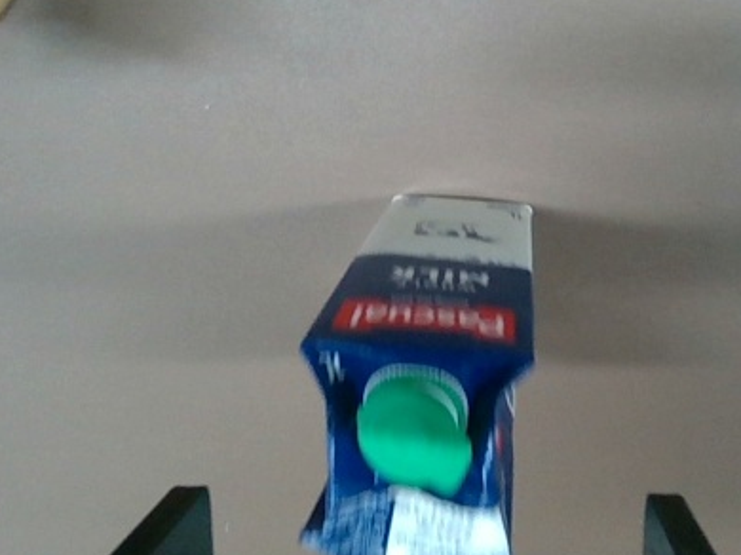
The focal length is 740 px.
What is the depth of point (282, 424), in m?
0.444
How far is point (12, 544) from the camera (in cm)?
48.1
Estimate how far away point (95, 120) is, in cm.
39.1
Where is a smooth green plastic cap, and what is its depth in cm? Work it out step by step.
Location: (418, 424)
Opposite edges: (414, 367), (414, 487)
Size in pixels = 487 - 367 = 120 px
Real size: about 3.5 cm
Distance = focal length * real size / size in pixels = 740 * 3.5 / 120 = 21.6 cm
